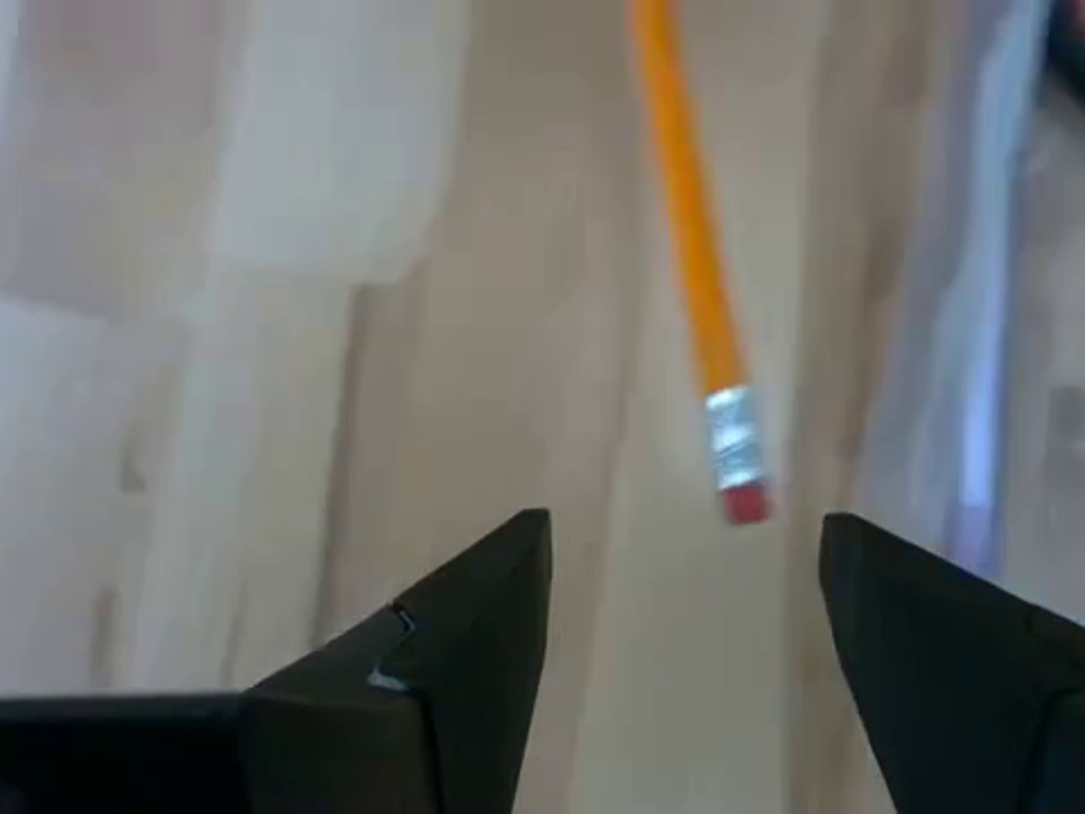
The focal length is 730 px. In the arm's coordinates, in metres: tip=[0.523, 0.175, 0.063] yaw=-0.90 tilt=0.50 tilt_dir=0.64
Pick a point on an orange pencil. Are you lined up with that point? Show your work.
Orange pencil: pixel (738, 462)
Spot straight below the gripper: (669, 537)
Offset right in the image ~ 0.014 m
Offset up in the image ~ 0.014 m
Image right, in the arm's axes = (cos(yaw), sin(yaw)) = (cos(-0.90), sin(-0.90)) = (0.622, -0.783)
Image up, in the arm's axes = (-sin(yaw), cos(yaw)) = (0.783, 0.622)
Move = offset right * image right + offset up * image up = 0.014 * (0.622, -0.783) + 0.014 * (0.783, 0.622) = (0.020, -0.002) m
Goal = tip + move = (0.523, 0.175) + (0.020, -0.002) = (0.543, 0.173) m
Length of the move = sqrt(0.020**2 + (-0.002)**2) = 0.02010 m
Lined up (within 0.02 m)? 0.02010 >= 0.02, so no
